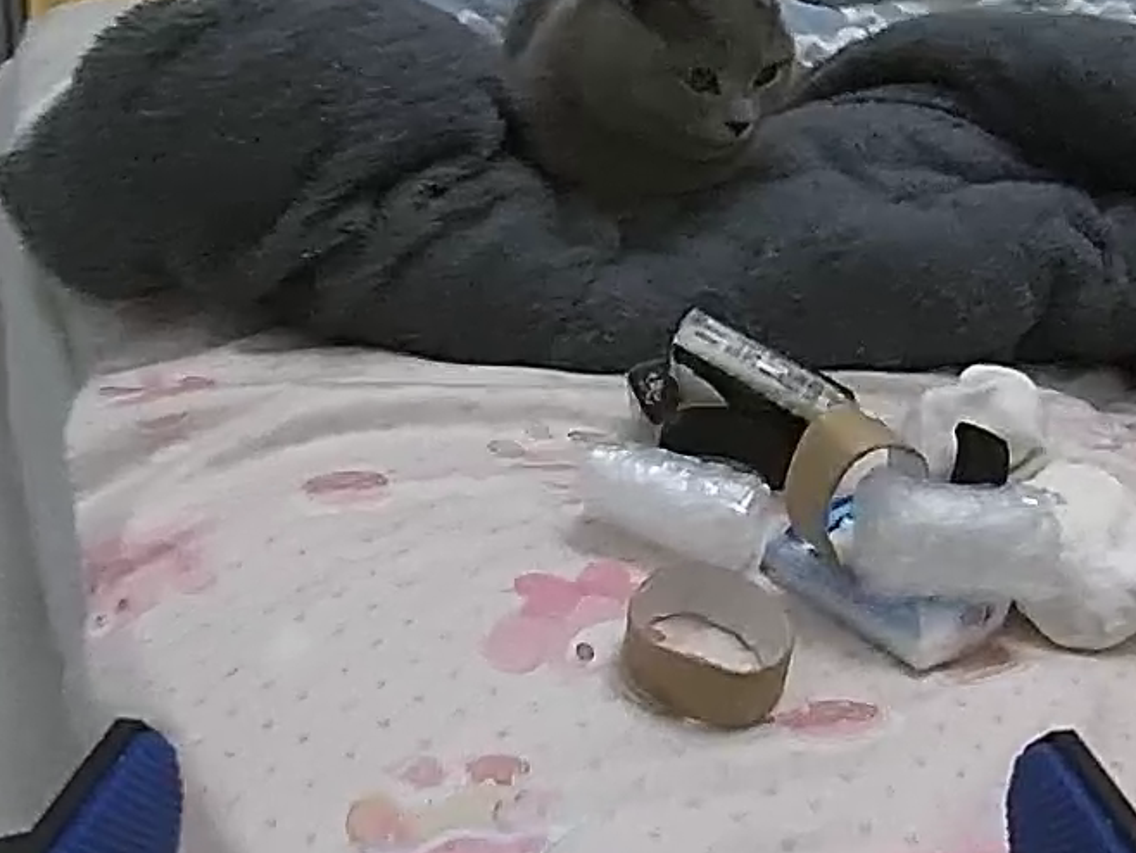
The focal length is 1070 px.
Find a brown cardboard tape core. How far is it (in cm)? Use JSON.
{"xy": [717, 693], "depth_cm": 28.3}
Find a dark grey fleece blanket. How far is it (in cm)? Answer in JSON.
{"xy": [986, 185], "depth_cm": 53.8}
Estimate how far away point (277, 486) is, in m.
0.367
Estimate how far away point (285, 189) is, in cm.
41.6
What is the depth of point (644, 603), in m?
0.302
